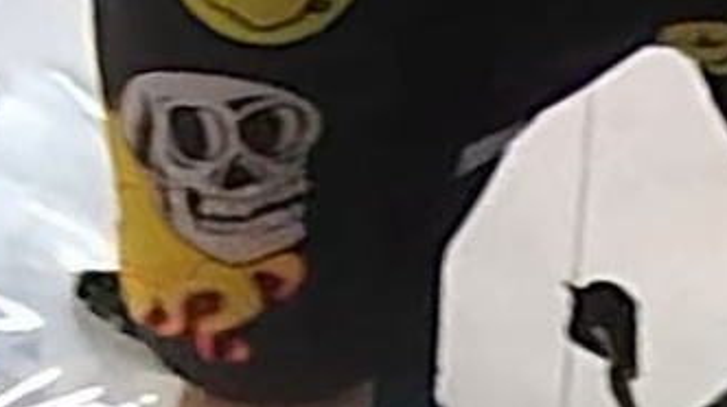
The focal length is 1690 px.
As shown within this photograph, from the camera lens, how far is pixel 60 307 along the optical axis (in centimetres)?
136.9

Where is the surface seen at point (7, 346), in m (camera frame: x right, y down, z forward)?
(-0.287, 0.116, 1.354)

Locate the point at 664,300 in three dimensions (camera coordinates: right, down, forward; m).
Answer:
(0.249, 0.080, 1.427)

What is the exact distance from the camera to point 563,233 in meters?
1.466

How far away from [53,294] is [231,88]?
0.828 metres

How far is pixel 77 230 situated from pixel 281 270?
792 mm

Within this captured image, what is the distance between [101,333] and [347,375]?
62.0cm

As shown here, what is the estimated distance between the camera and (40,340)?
135.4cm

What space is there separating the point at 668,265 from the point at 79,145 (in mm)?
513

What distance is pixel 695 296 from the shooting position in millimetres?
1422

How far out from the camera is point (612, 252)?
57.12 inches

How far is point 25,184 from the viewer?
142.7cm

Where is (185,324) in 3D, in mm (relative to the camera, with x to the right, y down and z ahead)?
(-74, 50, 700)

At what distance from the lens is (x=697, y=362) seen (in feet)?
4.593

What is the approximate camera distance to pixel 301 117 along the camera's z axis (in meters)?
0.587

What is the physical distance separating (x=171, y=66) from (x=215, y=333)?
0.513 feet

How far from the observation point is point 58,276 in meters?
1.384

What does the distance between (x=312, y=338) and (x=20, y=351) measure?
2.051ft
